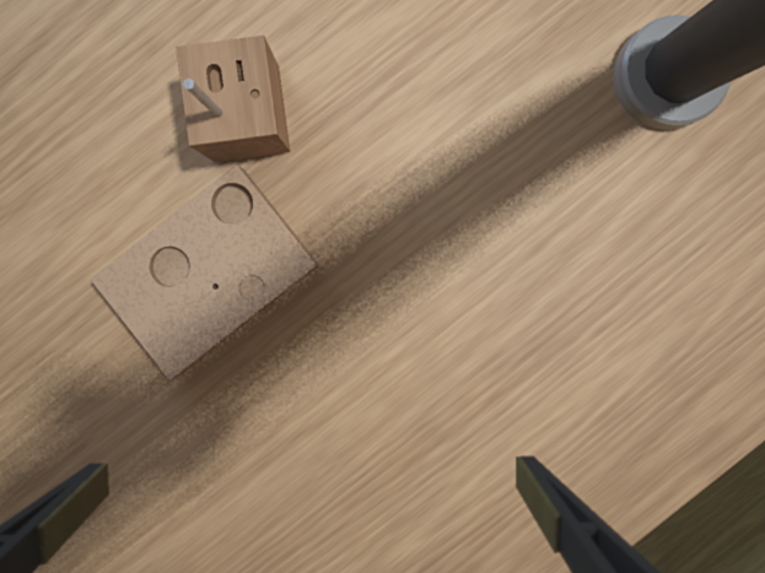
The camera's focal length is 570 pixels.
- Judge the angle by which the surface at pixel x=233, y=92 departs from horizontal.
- Approximately 0 degrees.
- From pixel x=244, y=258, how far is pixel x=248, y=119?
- Approximately 10.8 cm.
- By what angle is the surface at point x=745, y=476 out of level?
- Approximately 90 degrees.
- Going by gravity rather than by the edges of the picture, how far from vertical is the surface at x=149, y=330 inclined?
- Approximately 90 degrees.
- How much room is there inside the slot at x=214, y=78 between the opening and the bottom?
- Approximately 1.0 cm.
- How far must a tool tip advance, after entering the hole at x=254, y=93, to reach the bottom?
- Approximately 0.3 cm.
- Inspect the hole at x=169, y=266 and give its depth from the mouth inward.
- Approximately 0.8 cm.
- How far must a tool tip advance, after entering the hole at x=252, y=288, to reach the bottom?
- Approximately 0.3 cm.
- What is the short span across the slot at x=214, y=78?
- Approximately 1.1 cm.
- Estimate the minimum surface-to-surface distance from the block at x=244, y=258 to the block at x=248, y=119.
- Approximately 1.0 cm.
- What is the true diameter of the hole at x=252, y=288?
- Approximately 2.1 cm.
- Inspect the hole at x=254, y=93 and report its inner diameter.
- Approximately 0.7 cm.
